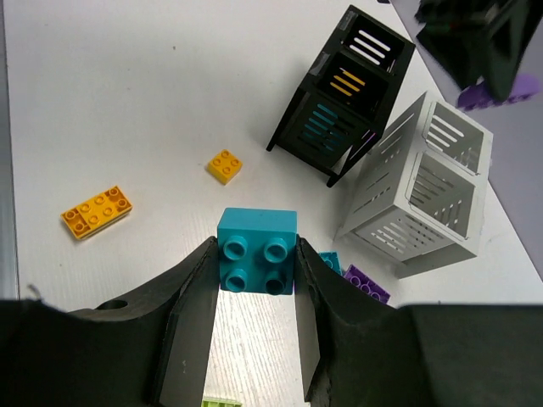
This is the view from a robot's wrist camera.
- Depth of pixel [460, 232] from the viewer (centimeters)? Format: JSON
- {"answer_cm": 35.7}
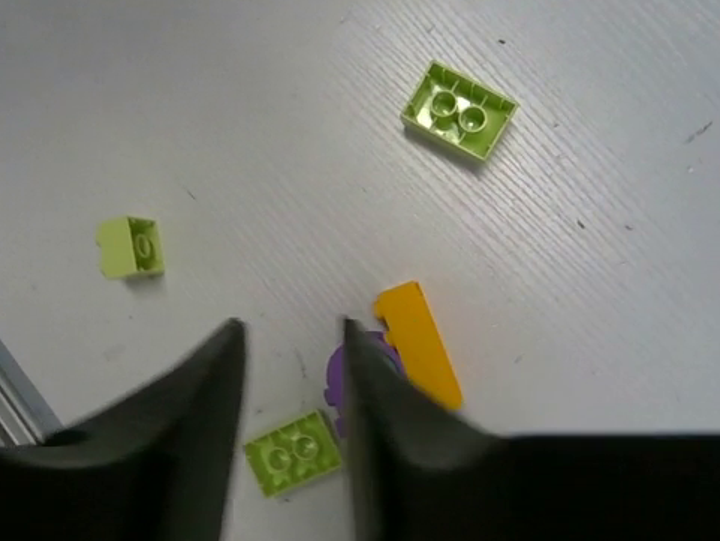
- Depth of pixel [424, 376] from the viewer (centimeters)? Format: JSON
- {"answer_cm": 27.8}
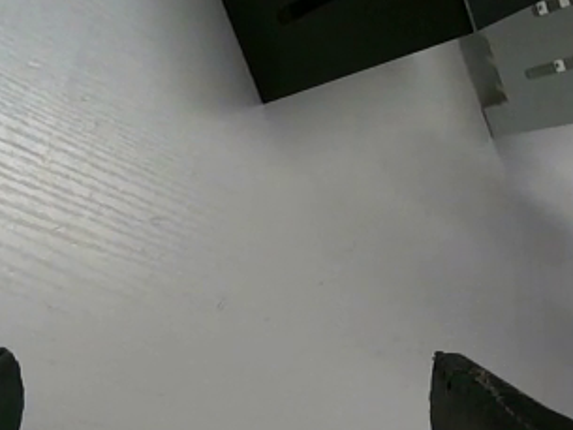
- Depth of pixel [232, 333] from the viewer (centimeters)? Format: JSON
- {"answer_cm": 33.9}
